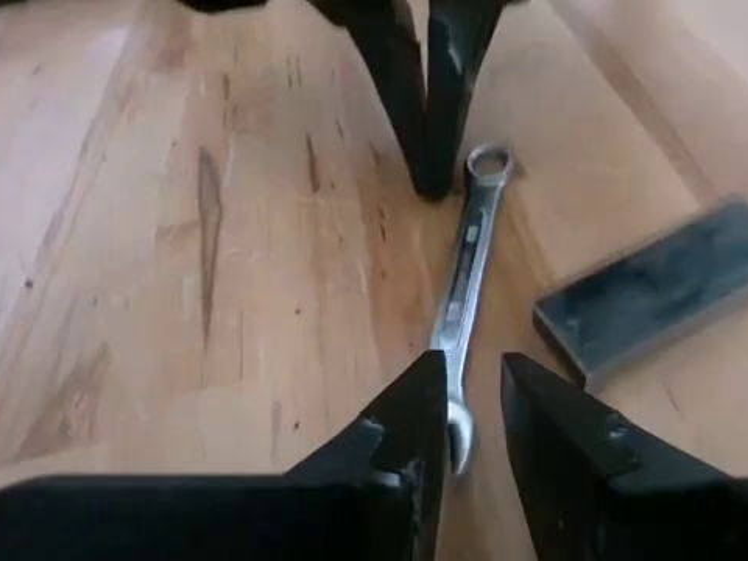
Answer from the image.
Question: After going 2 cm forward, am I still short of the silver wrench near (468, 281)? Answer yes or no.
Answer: Yes.

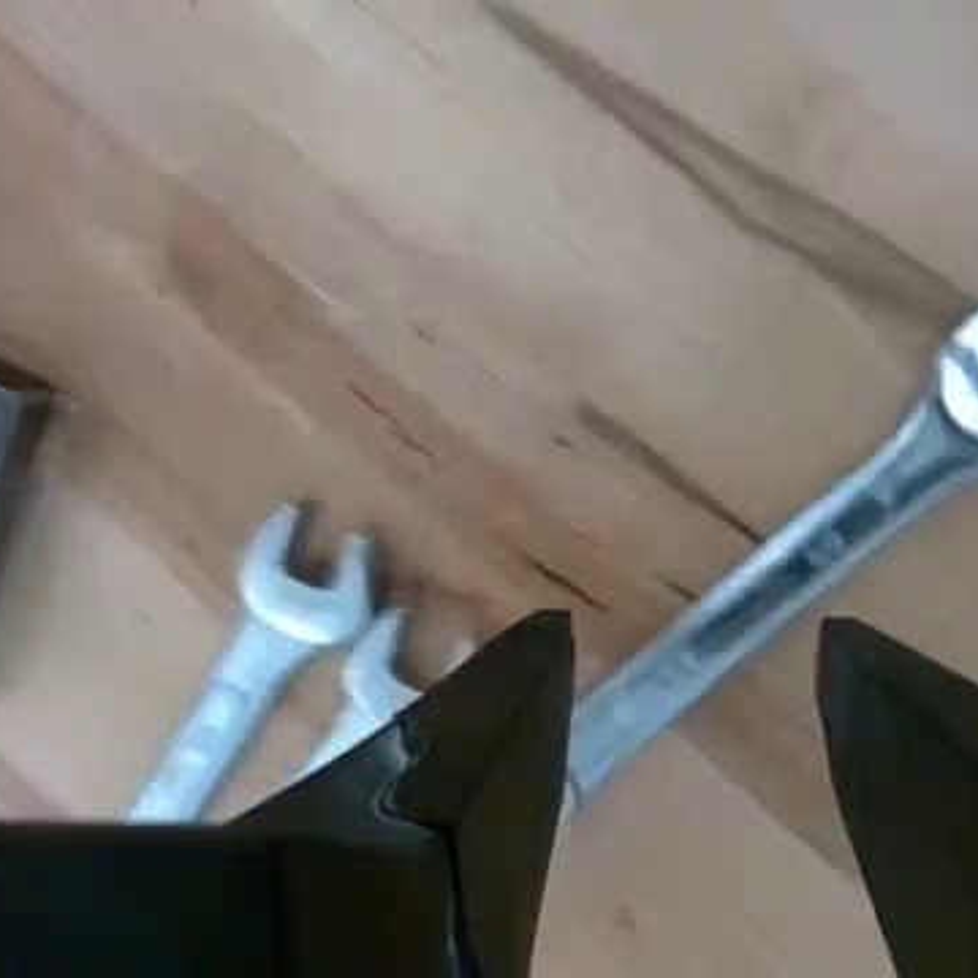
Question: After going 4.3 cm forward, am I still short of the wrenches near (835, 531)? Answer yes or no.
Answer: No.

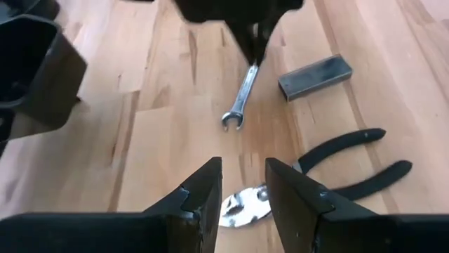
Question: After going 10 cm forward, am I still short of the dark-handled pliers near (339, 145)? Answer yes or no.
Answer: No.

